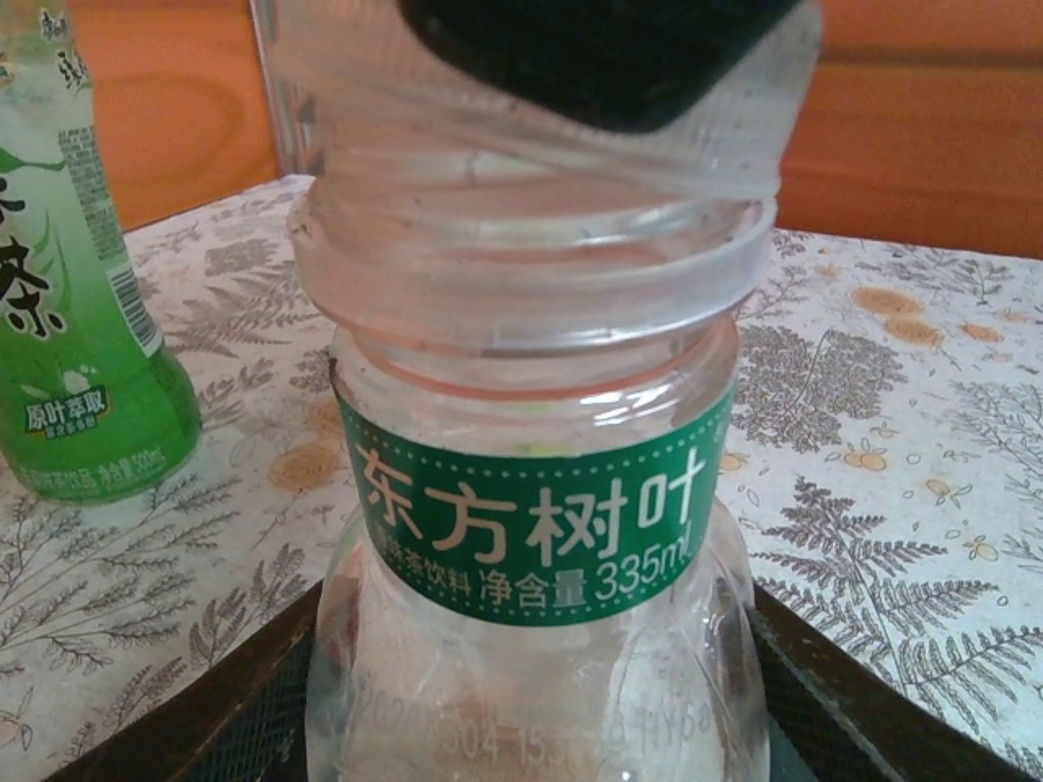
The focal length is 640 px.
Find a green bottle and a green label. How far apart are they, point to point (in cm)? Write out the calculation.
Green bottle: at (100, 411), depth ≈ 21.9 cm
Green label: at (501, 538), depth ≈ 6.0 cm
Difference across the image ≈ 14.5 cm
Depth difference = 21.9 − 6.0 = 15.9 cm
Straight-line distance = √(difference across the image² + depth difference²) = √(14.5² + 15.9²) = 21.5 cm
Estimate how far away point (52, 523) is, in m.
0.229
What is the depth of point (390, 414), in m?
0.060
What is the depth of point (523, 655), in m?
0.066
